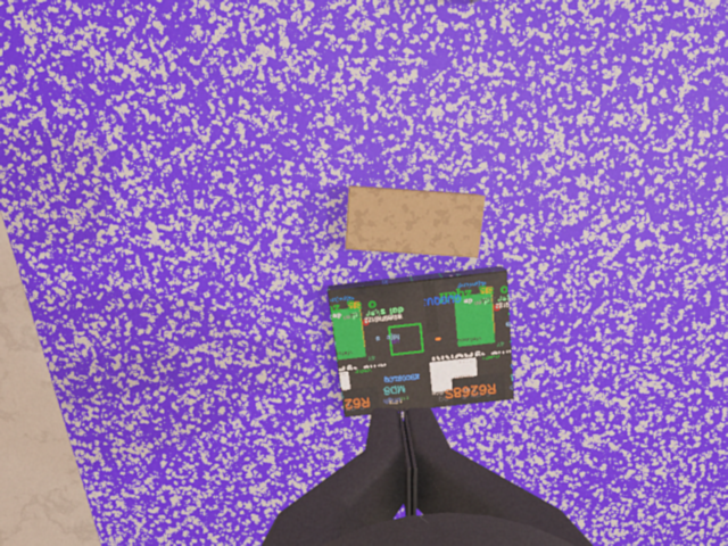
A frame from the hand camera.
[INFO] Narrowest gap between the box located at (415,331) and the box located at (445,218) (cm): 0.9 cm
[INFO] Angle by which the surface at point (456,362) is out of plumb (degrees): 90 deg
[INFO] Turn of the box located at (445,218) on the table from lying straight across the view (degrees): 4 deg
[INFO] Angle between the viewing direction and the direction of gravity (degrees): 12 deg
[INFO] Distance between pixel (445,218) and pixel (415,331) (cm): 5.7 cm
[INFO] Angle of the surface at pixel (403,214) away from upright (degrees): 90 deg
